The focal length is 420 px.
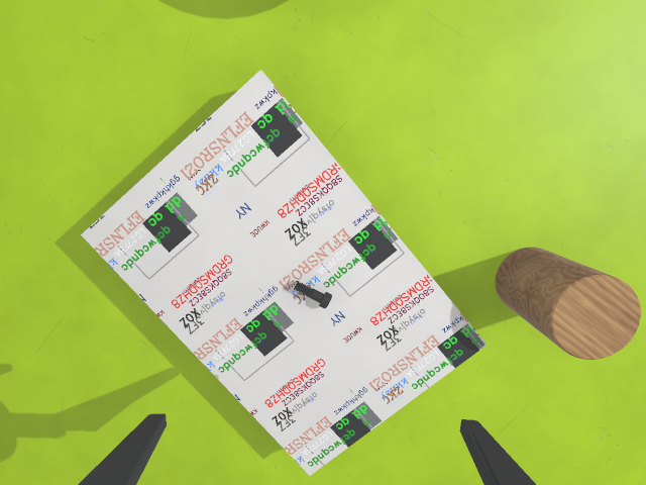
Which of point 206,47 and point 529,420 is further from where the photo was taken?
point 529,420

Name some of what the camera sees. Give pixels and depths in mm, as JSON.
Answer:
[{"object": "bolt", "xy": [314, 294], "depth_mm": 238}, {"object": "cylinder", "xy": [569, 302], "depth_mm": 205}, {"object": "book", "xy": [246, 263], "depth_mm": 243}]

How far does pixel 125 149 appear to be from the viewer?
0.871 feet

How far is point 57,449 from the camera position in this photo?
305 mm

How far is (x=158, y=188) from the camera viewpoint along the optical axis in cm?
23.6

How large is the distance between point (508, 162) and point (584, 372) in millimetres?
155

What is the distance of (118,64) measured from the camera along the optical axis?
25.6 centimetres

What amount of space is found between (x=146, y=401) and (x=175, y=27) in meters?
0.25

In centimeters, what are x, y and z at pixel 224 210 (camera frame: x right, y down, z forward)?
(-5.6, -1.8, 23.8)

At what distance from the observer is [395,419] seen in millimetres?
297

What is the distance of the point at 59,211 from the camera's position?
10.75 inches

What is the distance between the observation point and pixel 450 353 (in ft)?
0.83

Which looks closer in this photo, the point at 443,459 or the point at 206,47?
the point at 206,47

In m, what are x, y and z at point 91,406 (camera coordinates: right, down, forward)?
(-0.164, 0.116, 0.298)

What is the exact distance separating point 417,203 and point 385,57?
91 mm

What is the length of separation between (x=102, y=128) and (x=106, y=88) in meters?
0.03

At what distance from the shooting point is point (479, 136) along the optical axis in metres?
0.26

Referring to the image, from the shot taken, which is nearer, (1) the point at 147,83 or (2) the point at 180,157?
(2) the point at 180,157
